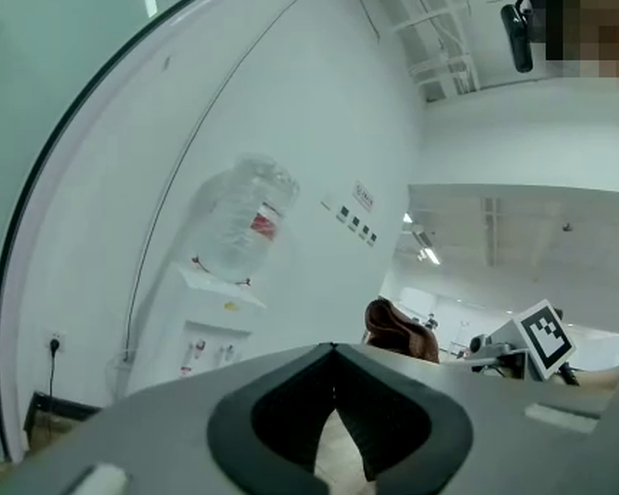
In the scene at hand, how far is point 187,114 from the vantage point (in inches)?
27.05

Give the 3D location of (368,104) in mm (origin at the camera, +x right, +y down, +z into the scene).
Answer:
(395, -1016, 1318)

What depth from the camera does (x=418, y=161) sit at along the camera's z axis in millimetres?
1875

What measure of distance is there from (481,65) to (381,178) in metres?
1.772

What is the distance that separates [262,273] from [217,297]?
0.423 meters

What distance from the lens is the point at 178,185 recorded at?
28.93 inches

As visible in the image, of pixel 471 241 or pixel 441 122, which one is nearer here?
pixel 441 122

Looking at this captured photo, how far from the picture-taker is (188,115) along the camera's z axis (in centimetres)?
69.2

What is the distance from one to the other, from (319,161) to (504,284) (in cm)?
636.0

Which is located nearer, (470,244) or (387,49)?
(387,49)

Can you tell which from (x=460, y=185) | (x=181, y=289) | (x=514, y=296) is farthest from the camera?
(x=514, y=296)

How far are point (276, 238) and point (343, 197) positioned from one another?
526mm

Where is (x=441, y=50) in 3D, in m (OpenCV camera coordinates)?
(1.166, -1.828, 1.344)

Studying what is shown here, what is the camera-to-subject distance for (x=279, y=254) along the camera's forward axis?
107.9cm

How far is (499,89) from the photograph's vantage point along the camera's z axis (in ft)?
4.656

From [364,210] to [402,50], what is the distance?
1713mm

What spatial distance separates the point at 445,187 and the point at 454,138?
556mm

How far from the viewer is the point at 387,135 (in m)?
1.514

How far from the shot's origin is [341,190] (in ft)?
4.211

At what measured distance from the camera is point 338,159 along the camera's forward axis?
122.6 cm

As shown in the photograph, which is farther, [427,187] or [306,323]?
[427,187]

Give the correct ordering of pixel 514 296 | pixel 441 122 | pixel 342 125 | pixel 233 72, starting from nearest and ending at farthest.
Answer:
pixel 233 72
pixel 342 125
pixel 441 122
pixel 514 296

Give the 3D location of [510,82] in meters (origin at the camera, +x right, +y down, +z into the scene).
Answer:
(2.028, -1.726, 1.336)
